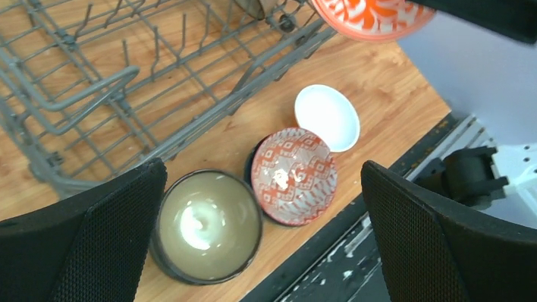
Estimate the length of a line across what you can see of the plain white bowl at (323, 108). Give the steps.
Physical span ≈ 11.8 cm
Edges: (298, 93), (357, 138)
Span in the image = √((357 - 298)² + (138 - 93)²) = 74 px
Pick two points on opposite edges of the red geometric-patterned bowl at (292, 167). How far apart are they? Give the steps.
Physical span ≈ 11.7 cm
Edges: (276, 132), (312, 220)
Span in the image = √((312 - 276)² + (220 - 132)²) = 95 px
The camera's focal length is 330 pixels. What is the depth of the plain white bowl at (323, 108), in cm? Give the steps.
Distance from the camera = focal length · physical span / span in the image = 330 · 11.8 / 74 = 52.6 cm
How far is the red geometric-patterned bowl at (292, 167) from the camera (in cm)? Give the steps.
Distance from the camera = focal length · physical span / span in the image = 330 · 11.7 / 95 = 40.6 cm
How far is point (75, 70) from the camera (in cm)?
44.2
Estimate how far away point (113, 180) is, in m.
0.112
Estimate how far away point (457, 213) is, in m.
0.085
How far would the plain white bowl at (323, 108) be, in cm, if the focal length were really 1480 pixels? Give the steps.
Distance from the camera = focal length · physical span / span in the image = 1480 · 11.8 / 74 = 236.0 cm
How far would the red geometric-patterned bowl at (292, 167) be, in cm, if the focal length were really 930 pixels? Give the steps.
Distance from the camera = focal length · physical span / span in the image = 930 · 11.7 / 95 = 114.5 cm
